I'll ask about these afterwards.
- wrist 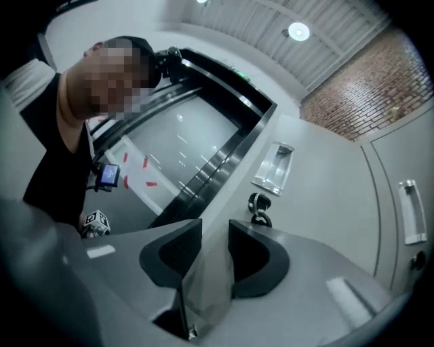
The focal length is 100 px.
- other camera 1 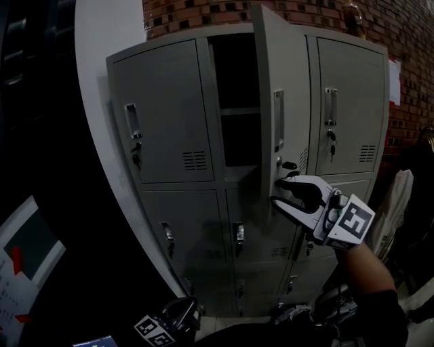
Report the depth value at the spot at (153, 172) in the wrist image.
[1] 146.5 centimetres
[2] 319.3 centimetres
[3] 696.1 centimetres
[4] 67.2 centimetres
[4]

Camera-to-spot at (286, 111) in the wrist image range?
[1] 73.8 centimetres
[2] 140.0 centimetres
[2]

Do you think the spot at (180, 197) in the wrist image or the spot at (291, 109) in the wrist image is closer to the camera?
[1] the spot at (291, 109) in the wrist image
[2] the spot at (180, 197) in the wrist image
[2]

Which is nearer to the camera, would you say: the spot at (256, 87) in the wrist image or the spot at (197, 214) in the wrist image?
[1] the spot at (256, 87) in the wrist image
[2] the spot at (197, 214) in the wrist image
[2]

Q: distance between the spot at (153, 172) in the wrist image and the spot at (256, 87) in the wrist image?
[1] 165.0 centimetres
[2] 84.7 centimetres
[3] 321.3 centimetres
[1]

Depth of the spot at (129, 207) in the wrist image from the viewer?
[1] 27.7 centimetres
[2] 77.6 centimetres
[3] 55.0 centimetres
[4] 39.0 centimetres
[3]

